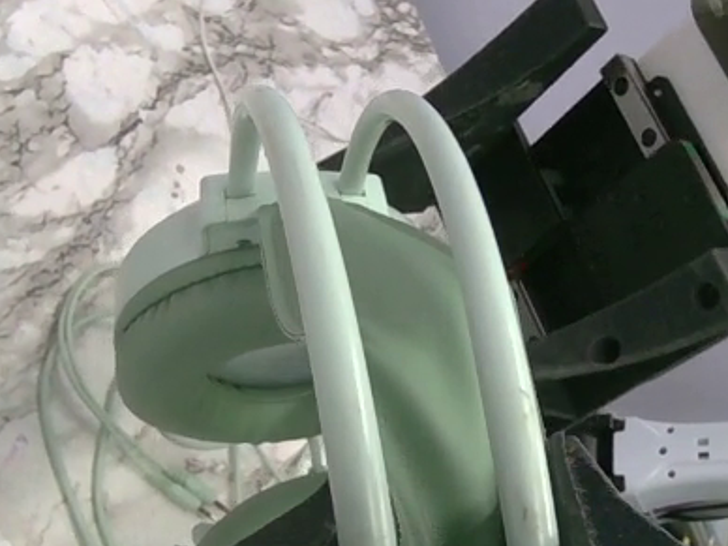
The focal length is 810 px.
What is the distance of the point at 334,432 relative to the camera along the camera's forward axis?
0.100 meters

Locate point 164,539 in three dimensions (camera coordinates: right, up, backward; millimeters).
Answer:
(-109, -148, -464)

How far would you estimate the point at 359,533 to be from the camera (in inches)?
3.60

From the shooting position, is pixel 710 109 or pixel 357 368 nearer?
pixel 357 368

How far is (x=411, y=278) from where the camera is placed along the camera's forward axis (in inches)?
4.98

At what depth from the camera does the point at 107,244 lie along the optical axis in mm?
491

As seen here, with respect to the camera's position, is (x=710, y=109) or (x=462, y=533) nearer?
(x=462, y=533)

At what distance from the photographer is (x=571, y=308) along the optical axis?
268mm

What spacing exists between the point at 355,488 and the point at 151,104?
1.579 feet

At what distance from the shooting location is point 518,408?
103 mm

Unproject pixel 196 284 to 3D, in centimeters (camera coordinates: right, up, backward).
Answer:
(-3.9, -0.3, -20.7)

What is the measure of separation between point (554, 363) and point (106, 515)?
300mm

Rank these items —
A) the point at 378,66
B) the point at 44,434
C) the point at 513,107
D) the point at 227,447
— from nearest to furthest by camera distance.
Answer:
the point at 513,107, the point at 44,434, the point at 227,447, the point at 378,66

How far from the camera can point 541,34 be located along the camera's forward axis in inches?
10.11

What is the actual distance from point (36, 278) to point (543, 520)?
0.403 metres

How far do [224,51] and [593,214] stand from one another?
40.4 centimetres

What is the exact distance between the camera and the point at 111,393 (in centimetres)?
46.6

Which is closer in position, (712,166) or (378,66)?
(712,166)

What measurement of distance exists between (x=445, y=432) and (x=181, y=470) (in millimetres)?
398

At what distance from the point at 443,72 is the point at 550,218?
59.0cm

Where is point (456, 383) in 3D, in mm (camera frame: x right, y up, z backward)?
(14, -16, -117)

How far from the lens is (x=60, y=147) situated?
48.6cm

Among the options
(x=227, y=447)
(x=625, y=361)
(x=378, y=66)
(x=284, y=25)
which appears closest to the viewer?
(x=625, y=361)
